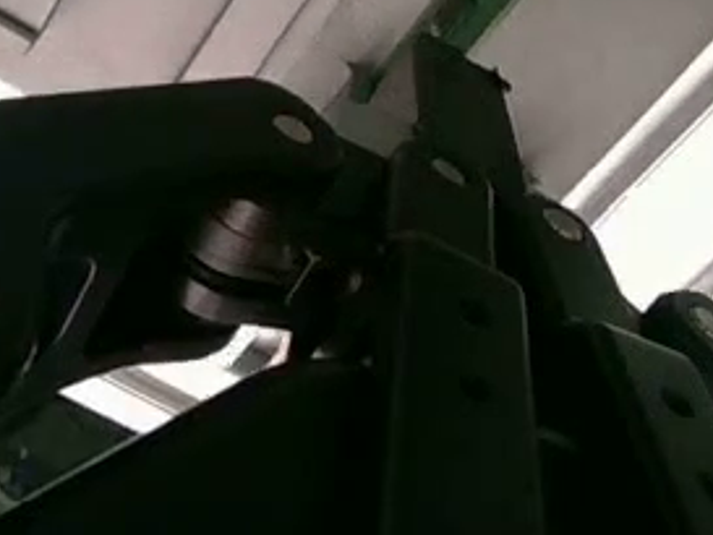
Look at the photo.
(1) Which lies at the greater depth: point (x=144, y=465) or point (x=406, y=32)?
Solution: point (x=406, y=32)
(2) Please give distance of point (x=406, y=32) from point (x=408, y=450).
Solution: around 15.6 cm
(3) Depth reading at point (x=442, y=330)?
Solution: around 9.1 cm
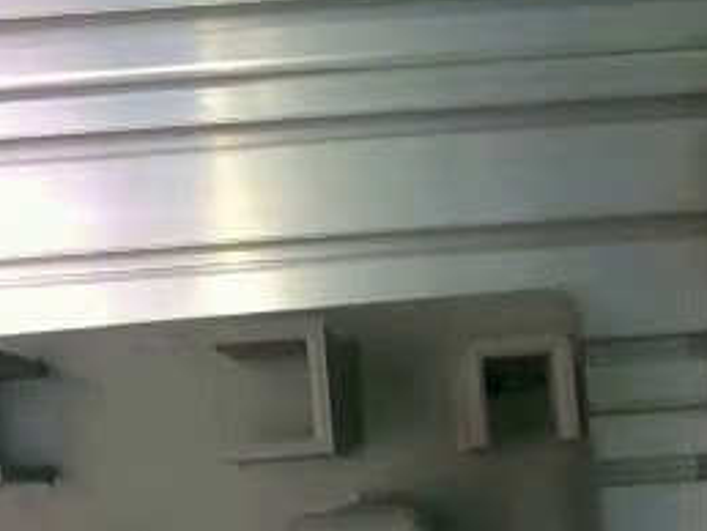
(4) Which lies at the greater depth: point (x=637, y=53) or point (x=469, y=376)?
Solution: point (x=637, y=53)
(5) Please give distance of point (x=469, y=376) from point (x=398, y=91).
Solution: around 10.9 cm
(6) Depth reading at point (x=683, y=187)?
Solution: around 35.2 cm
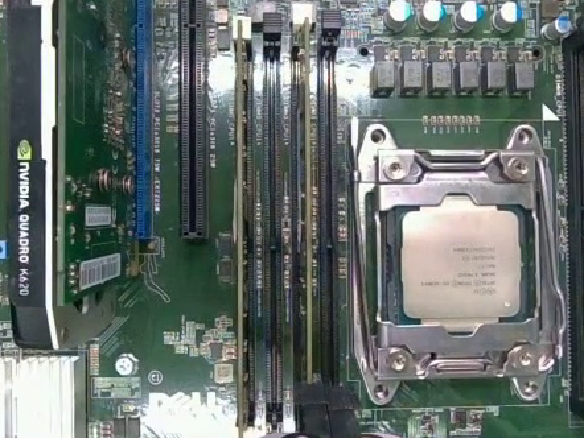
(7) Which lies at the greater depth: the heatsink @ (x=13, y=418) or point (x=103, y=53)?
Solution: the heatsink @ (x=13, y=418)
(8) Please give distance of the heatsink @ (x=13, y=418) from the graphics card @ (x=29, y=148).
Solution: around 10.8 cm
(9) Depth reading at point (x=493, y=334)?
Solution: around 18.9 cm
